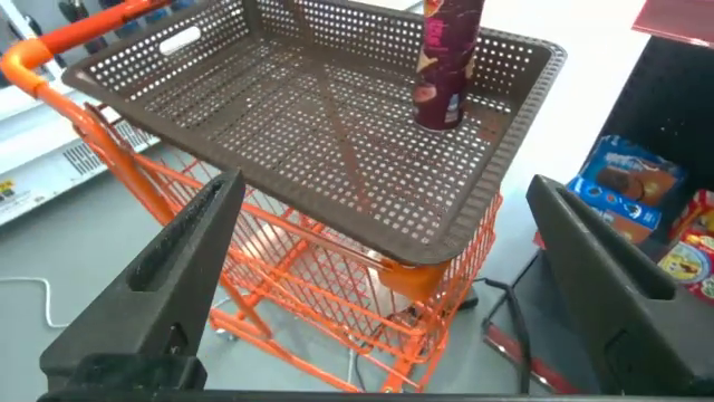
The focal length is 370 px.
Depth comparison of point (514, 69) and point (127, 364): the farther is point (514, 69).
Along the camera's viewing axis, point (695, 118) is 617mm out.
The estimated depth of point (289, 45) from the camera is 610mm.
